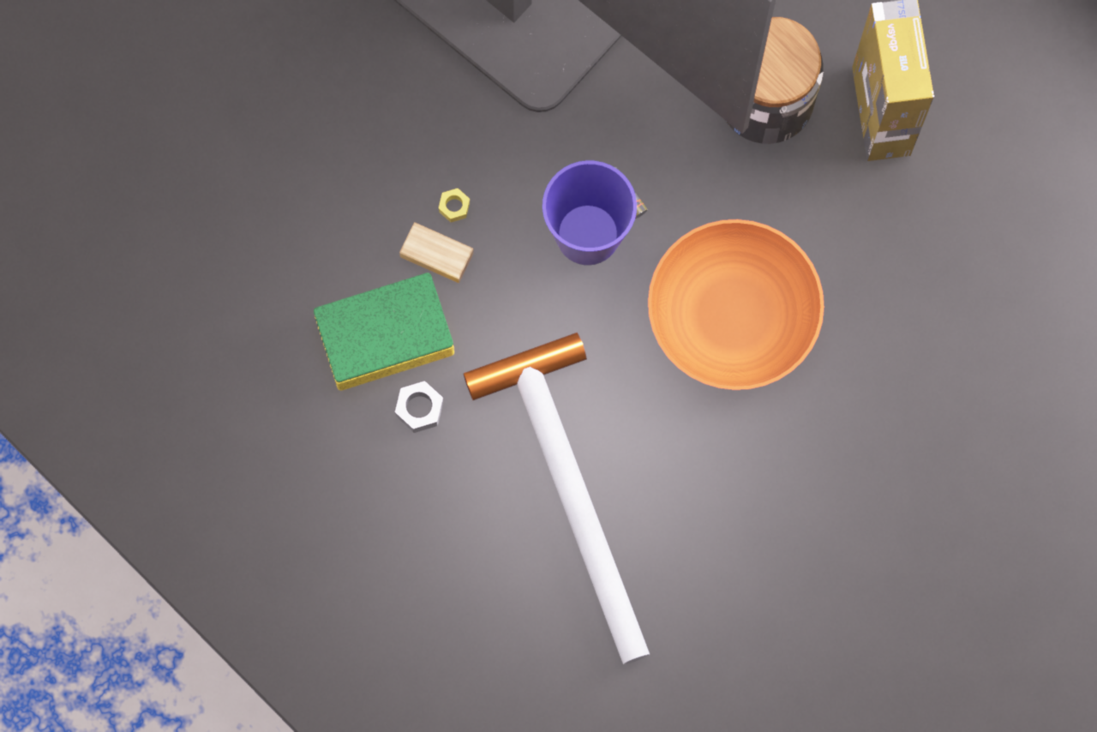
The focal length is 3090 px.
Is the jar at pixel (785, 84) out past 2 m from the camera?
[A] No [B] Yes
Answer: B
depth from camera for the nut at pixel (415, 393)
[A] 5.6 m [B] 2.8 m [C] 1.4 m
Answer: B
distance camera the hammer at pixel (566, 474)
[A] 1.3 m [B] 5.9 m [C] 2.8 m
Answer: C
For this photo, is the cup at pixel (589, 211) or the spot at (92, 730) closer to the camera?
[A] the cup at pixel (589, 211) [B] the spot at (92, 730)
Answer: A
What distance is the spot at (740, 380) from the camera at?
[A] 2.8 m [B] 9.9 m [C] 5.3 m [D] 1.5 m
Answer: A
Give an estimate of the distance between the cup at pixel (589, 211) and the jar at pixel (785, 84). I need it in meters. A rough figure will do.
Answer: 0.2 m
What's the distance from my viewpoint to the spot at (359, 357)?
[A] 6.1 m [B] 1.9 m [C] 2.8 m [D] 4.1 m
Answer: C
